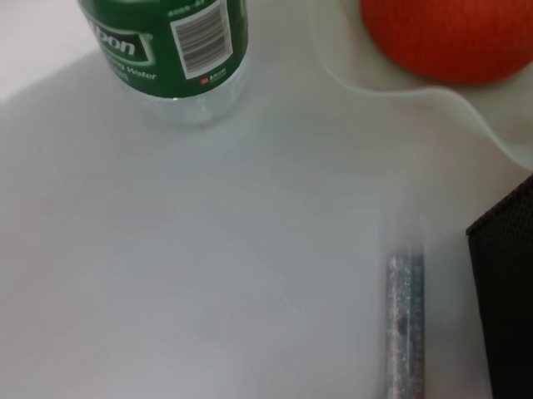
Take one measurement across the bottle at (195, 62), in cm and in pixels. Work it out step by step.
Real size: about 5.5 cm
Opposite edges: (107, 62), (248, 62)
Size in the image = 248 - 107 = 141 px
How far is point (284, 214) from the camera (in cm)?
21.1
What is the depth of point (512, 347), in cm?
17.3
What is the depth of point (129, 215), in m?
0.210
